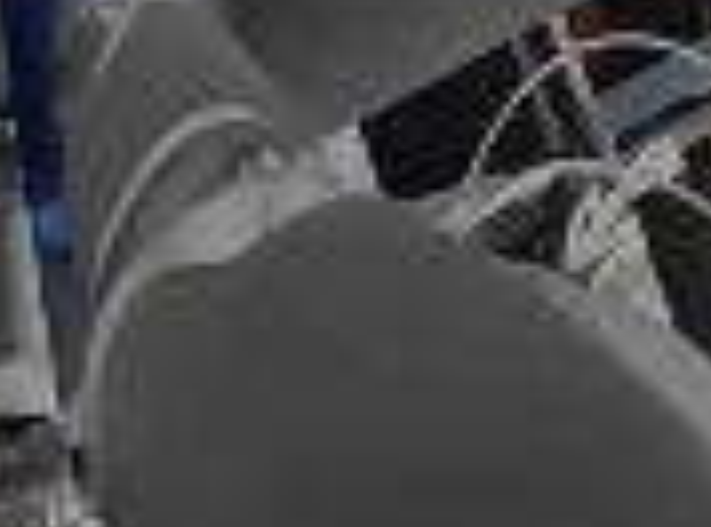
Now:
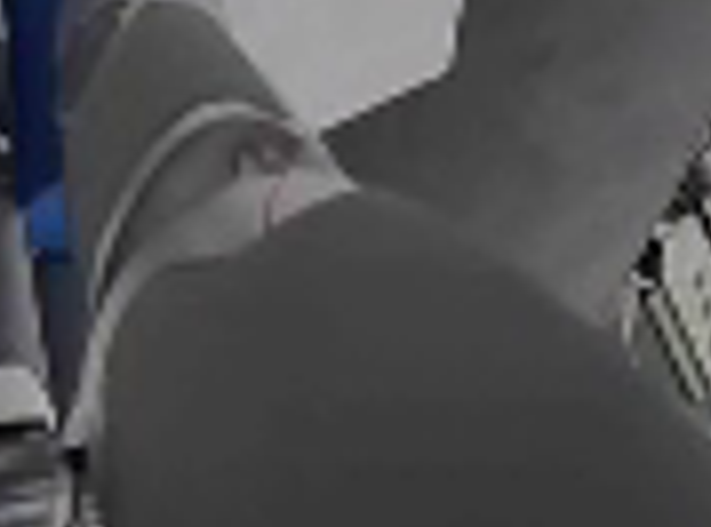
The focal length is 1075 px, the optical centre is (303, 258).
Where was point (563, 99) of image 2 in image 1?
out of view
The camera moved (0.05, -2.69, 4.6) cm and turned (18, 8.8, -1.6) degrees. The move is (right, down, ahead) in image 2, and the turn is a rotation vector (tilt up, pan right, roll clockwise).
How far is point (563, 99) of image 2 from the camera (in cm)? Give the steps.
In image 1: out of view, so can't triangulate
Depth by eye ≈ 31.3 cm
